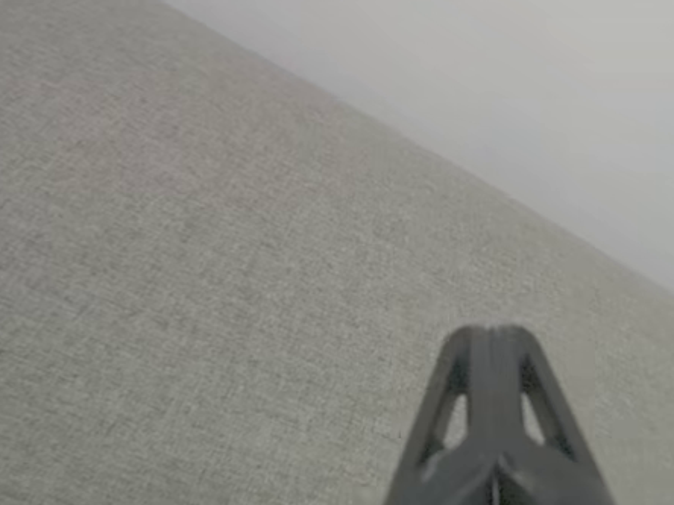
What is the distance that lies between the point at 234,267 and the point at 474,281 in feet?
0.383

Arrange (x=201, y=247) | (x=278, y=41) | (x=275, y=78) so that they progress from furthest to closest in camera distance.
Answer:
1. (x=278, y=41)
2. (x=275, y=78)
3. (x=201, y=247)

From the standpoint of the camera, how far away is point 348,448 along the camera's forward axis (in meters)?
0.245

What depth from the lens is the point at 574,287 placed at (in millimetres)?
391

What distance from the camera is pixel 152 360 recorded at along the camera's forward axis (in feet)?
0.802

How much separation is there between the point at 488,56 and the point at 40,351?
1.469 ft

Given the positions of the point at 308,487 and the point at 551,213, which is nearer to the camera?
the point at 308,487

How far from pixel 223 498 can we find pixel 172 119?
19.3 centimetres

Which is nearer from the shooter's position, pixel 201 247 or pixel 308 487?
pixel 308 487

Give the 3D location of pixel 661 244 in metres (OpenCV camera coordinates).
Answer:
(0.297, -0.007, 0.655)

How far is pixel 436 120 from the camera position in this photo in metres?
0.624

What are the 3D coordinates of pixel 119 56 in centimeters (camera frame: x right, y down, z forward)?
(-10.3, -9.5, 38.4)

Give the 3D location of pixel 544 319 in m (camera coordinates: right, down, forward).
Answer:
(0.097, 0.032, 0.348)

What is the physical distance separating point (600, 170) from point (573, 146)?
0.034 m

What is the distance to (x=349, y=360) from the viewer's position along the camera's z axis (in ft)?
0.903

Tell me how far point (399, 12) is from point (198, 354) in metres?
0.405

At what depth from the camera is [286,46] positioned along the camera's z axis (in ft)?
1.998

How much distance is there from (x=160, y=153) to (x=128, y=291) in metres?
0.087

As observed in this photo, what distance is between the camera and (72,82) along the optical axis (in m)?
0.348

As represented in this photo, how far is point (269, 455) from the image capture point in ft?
0.767

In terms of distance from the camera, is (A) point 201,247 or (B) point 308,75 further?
(B) point 308,75

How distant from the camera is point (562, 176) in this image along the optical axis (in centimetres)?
63.2

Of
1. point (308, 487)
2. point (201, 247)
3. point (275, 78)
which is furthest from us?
point (275, 78)
